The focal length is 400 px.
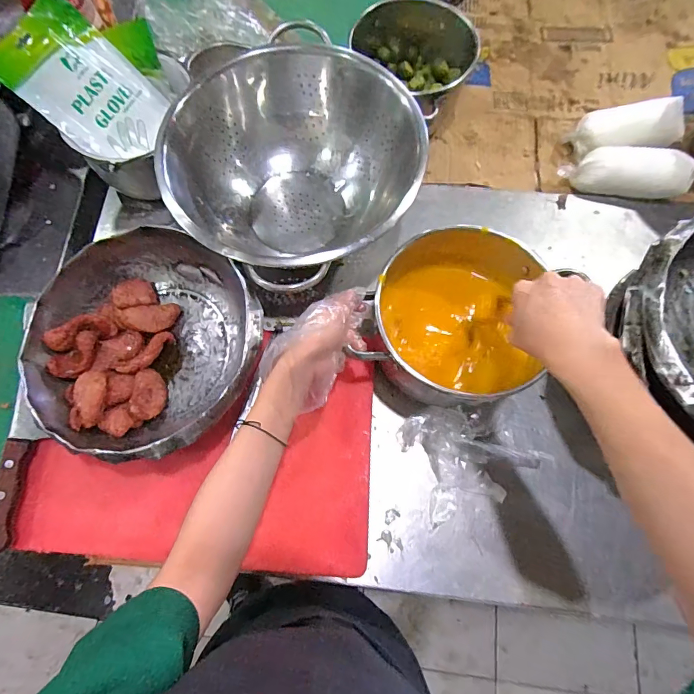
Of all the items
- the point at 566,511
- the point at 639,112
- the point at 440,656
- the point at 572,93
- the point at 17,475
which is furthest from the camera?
the point at 440,656

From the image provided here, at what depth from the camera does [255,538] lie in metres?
0.443

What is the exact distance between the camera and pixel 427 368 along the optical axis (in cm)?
52.8

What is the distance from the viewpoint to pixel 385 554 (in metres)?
0.477

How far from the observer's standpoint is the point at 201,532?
0.317 m

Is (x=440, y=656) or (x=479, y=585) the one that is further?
(x=440, y=656)

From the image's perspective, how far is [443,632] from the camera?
119.2cm

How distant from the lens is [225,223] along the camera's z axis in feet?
1.900

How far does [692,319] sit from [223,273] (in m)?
0.550

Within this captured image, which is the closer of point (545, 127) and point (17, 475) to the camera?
point (17, 475)

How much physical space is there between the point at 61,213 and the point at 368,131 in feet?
1.602

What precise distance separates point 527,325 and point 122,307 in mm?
467

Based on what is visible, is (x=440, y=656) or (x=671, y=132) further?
(x=440, y=656)

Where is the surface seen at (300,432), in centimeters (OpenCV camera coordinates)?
(-5.9, 10.9, 48.6)

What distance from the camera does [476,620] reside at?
121.8cm

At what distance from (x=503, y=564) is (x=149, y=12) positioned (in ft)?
3.124

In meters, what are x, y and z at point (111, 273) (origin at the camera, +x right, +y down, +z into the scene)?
(-0.309, -0.093, 0.505)

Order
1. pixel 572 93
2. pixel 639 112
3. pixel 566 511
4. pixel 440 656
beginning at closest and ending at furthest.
pixel 566 511, pixel 639 112, pixel 572 93, pixel 440 656

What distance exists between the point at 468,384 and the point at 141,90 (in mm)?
624

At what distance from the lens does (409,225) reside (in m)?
0.652

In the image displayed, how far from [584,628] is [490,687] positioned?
0.332 metres

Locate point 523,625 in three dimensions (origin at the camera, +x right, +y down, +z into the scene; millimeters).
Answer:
(533, 856, 1205)

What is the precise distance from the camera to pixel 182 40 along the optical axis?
67.8 cm
